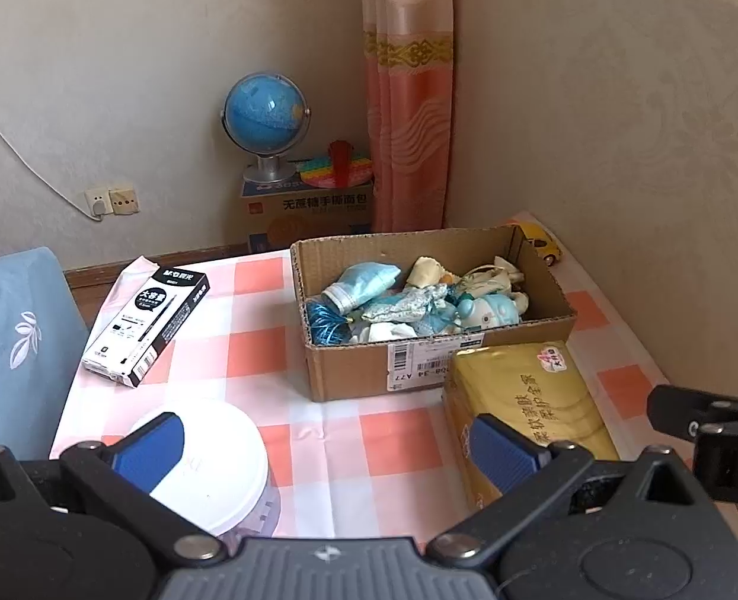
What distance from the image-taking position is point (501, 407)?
0.28m

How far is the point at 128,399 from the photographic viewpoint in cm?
35.0

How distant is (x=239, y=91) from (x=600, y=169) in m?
0.83

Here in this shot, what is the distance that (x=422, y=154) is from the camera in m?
0.88

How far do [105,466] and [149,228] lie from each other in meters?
1.38

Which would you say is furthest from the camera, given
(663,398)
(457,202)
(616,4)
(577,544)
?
(457,202)

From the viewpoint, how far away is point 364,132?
123.4 centimetres

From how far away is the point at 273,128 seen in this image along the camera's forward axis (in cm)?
98.4

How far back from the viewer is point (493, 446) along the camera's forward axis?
11.7 centimetres

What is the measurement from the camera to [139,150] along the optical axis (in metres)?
1.11

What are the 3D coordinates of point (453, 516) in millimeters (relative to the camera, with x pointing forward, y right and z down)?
(277, 61, 148)

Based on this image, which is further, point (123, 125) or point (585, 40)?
point (123, 125)

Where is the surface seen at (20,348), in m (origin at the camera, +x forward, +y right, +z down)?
(0.608, -0.621, 0.083)

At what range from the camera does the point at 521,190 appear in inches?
25.33

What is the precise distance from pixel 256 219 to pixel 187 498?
938 millimetres

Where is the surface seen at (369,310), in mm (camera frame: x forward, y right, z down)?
(363, 1, 8)

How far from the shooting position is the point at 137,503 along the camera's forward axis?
65mm

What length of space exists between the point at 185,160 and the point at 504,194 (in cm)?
91.7

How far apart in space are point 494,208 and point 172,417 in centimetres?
71.8

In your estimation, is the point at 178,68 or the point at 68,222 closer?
the point at 178,68

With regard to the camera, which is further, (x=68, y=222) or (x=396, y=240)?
(x=68, y=222)

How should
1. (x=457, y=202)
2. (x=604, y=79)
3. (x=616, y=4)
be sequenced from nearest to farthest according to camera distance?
1. (x=616, y=4)
2. (x=604, y=79)
3. (x=457, y=202)

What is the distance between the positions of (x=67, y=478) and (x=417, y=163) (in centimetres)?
88.8
